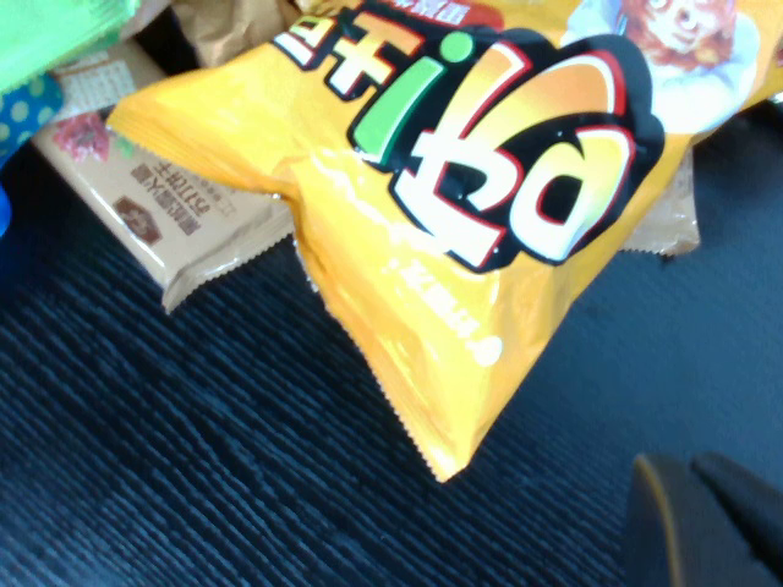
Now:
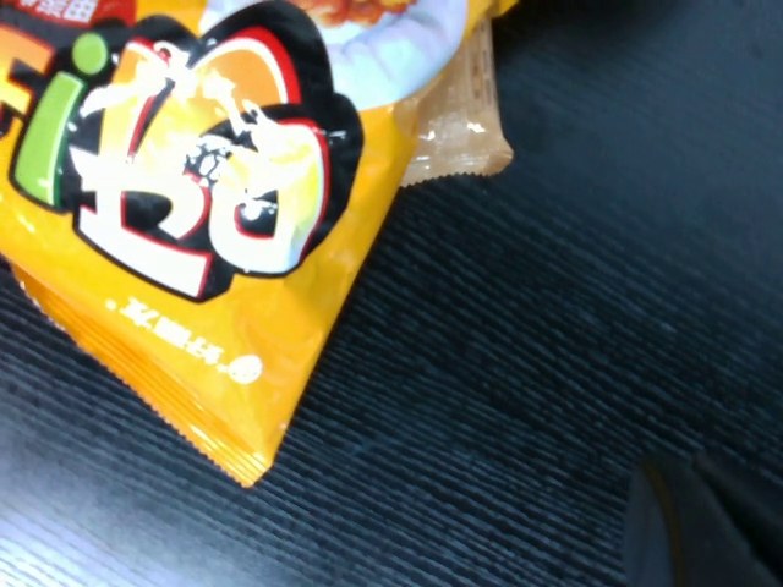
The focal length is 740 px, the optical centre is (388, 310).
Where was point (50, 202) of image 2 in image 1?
[378, 161]
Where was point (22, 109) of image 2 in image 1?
[380, 80]
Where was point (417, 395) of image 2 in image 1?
[588, 441]
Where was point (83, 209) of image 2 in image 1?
[405, 172]
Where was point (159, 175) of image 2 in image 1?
[485, 152]
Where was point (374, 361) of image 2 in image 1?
[552, 400]
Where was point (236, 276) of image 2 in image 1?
[520, 254]
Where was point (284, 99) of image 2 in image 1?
[610, 109]
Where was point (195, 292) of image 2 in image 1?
[477, 263]
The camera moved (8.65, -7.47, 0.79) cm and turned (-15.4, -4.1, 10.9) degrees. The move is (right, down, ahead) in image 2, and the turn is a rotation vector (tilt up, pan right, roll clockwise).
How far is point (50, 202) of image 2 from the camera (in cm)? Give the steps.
Same point in image 1: (378, 161)
Lens distortion: small
Corrected for the turn = (378, 161) rotated by (15.4, 4.1, -10.9) degrees = (382, -62)
Shift in x = 382 − 50 = 332 px
Pixels from centre = 382 − 388 = -6 px
Depth = (focal length × move right − pixels from centre × move ahead) / shift = (740 × 8.65 − (-6) × 0.79) / 332 = (6401 − (-4.74)) / 332 = 6405.74 / 332 = 19.3 cm
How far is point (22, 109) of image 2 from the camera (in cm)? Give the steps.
Same point in image 1: (380, 80)
Lens distortion: small
Corrected for the turn = (380, 80) rotated by (15.4, 4.1, -10.9) degrees = (366, -162)
Shift in x = 366 − 22 = 344 px
Pixels from centre = 366 − 388 = -22 px
Depth = (focal length × move right − pixels from centre × move ahead) / shift = (740 × 8.65 − (-22) × 0.79) / 344 = (6401 − (-17.38)) / 344 = 6418.38 / 344 = 18.7 cm
